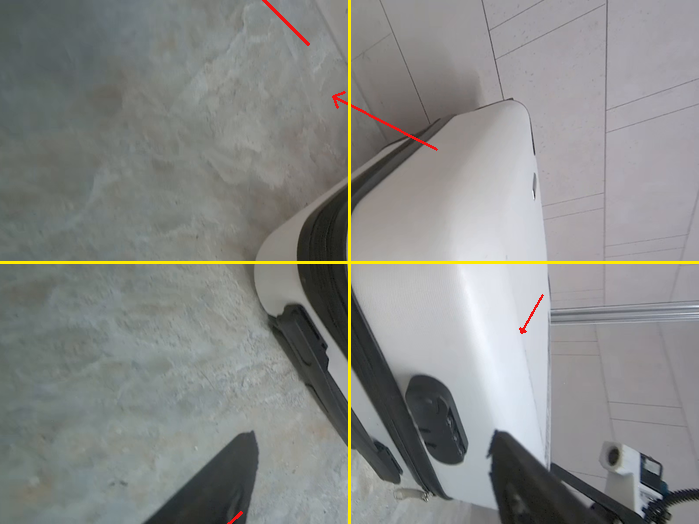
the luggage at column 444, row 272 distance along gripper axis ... 8.2 cm.
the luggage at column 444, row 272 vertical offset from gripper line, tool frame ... Up 1.8 cm.
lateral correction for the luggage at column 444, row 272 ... Right 4.0 cm.
